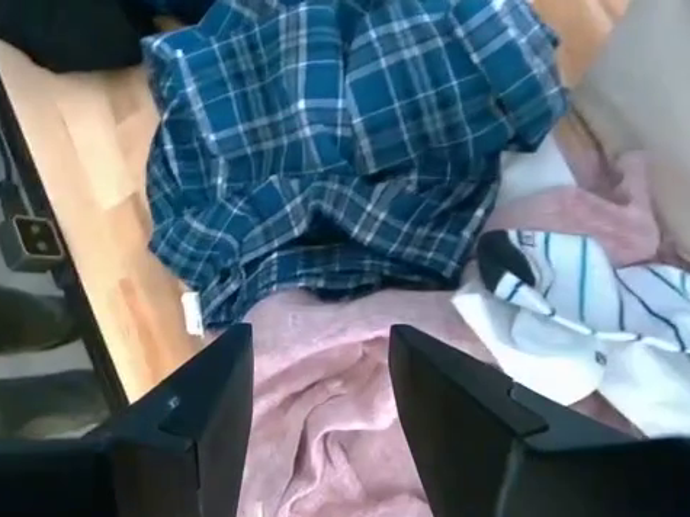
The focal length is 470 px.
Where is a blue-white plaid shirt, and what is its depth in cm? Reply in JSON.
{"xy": [346, 106], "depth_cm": 32.1}
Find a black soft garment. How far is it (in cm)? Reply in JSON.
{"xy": [79, 35], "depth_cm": 43.0}
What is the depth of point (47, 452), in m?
0.035
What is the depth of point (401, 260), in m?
0.323
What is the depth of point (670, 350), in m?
0.247
